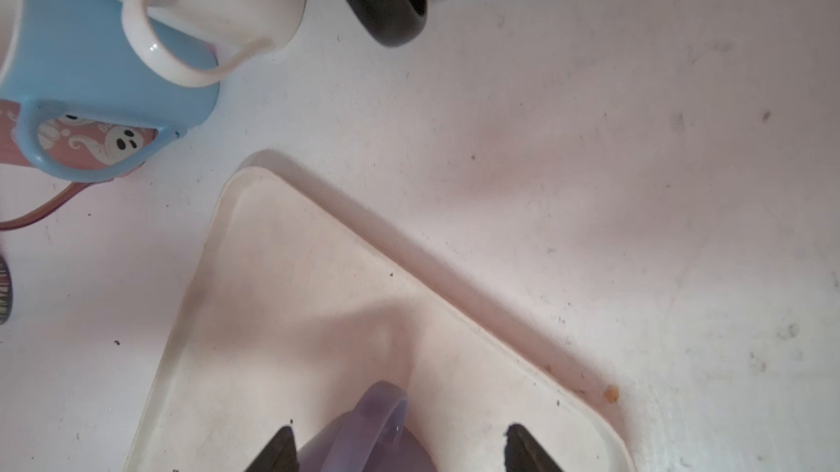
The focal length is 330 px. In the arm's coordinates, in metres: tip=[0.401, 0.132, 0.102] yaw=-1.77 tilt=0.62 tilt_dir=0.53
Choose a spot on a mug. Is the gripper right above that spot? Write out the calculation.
Mug: at (227, 1)
Spot straight below the gripper: (461, 356)
Error right in the image ≈ -0.100 m
Error up in the image ≈ 0.163 m
Image right, in the arm's axes = (cos(yaw), sin(yaw)) = (cos(-1.77), sin(-1.77)) = (-0.198, -0.980)
Image up, in the arm's axes = (-sin(yaw), cos(yaw)) = (0.980, -0.198)
Move = error right × image right + error up × image up = -0.100 × (-0.198, -0.980) + 0.163 × (0.980, -0.198) = (0.180, 0.066) m
Goal = tip + move = (0.401, 0.132) + (0.180, 0.066) = (0.581, 0.198) m
Distance to move = √(0.180² + 0.066²) = 0.192 m
Lined up (within 0.02 m)? 0.192 ≥ 0.02, so no
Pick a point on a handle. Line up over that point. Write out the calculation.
Handle: at (36, 112)
Spot straight below the gripper: (461, 356)
Error right in the image ≈ -0.194 m
Error up in the image ≈ 0.116 m
Image right, in the arm's axes = (cos(yaw), sin(yaw)) = (cos(-1.77), sin(-1.77)) = (-0.198, -0.980)
Image up, in the arm's axes = (-sin(yaw), cos(yaw)) = (0.980, -0.198)
Move = error right × image right + error up × image up = -0.194 × (-0.198, -0.980) + 0.116 × (0.980, -0.198) = (0.152, 0.167) m
Goal = tip + move = (0.401, 0.132) + (0.152, 0.167) = (0.553, 0.299) m
Distance to move = √(0.152² + 0.167²) = 0.226 m
Lined up before the move (within 0.02 m)? 0.226 ≥ 0.02, so no
